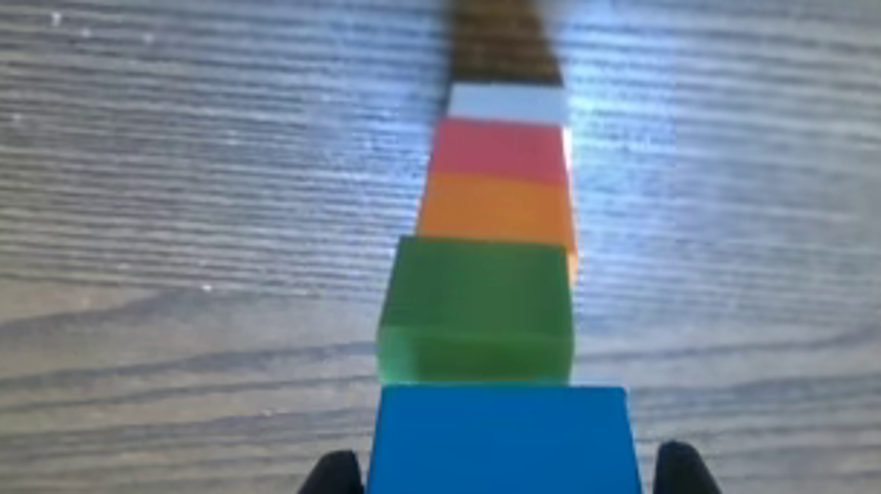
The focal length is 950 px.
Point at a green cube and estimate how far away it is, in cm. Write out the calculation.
Position in the image: (480, 304)
Edges: (385, 310), (570, 310)
Size in pixels = 570 - 385 = 185 px
Physical size ≈ 2.6 cm
Depth = focal length · physical size / size in pixels = 950 · 2.6 / 185 = 13.4 cm
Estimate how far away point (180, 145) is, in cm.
22.3
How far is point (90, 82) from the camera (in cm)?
21.6
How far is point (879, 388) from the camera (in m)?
0.25
